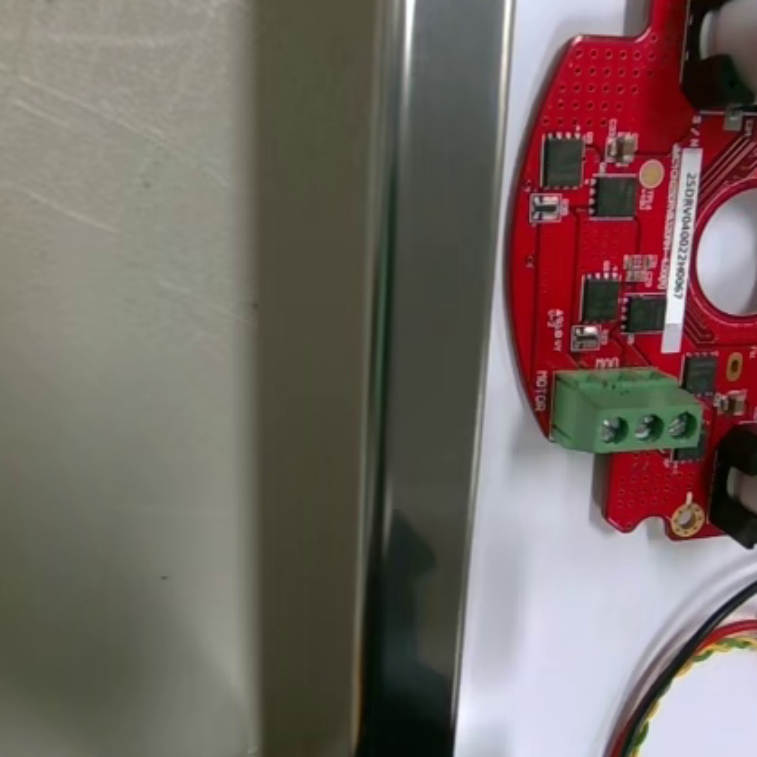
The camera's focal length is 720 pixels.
1. Straight-line distance, the red circuit board at x=595, y=89 to the green plastic terminal block at x=595, y=411, in millimetres?
roughly 45 millimetres
2. length the green plastic terminal block at x=595, y=411 please
(Unit: millimetres)
roughly 22 millimetres
3. How far does the red circuit board at x=595, y=89 lie from the point of view of this shot, in millimetres?
roughly 99 millimetres
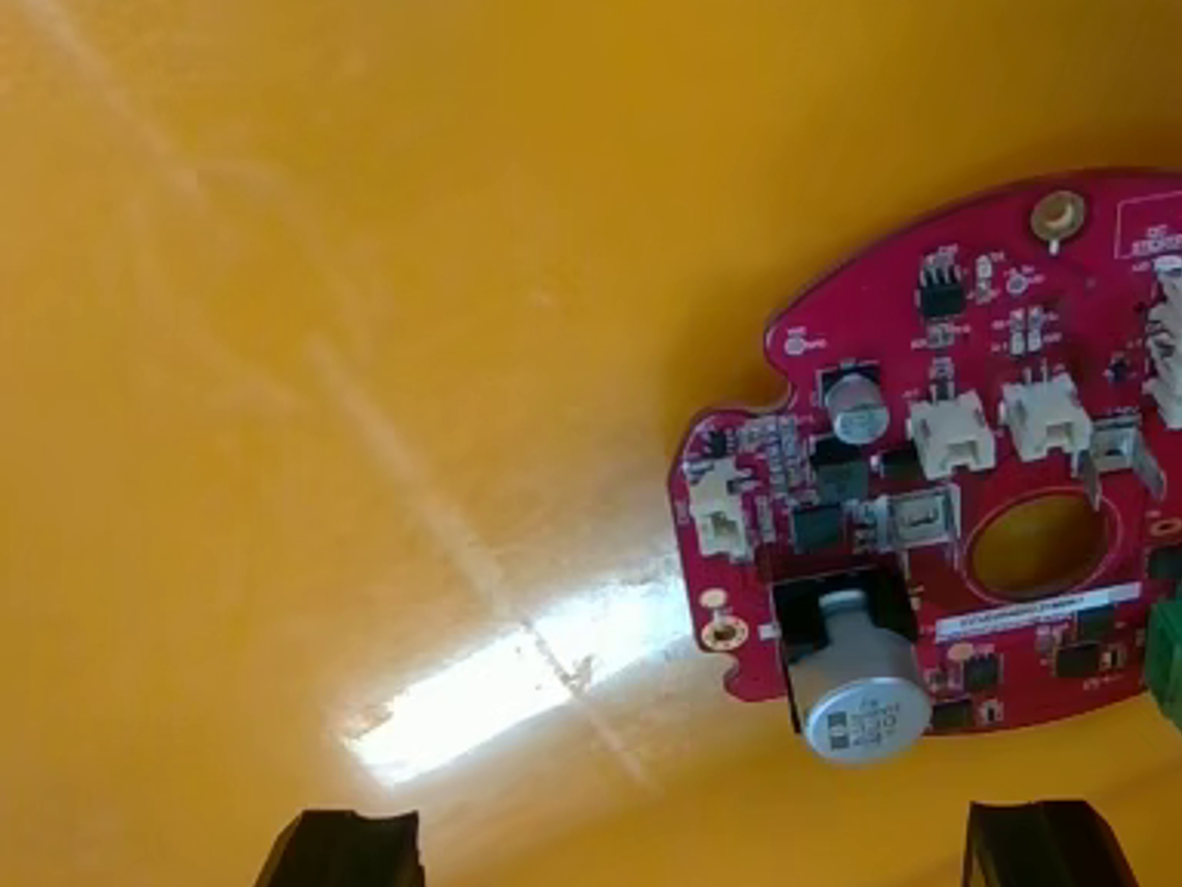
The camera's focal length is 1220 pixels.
4. Straight-line distance, the silver cylindrical component at x=860, y=694 to the circuit board at x=1140, y=352, in millimetres?
roughly 51 millimetres
5. How far does the silver cylindrical component at x=860, y=694 lie from the point of view of this shot, in millimetres?
roughly 140 millimetres
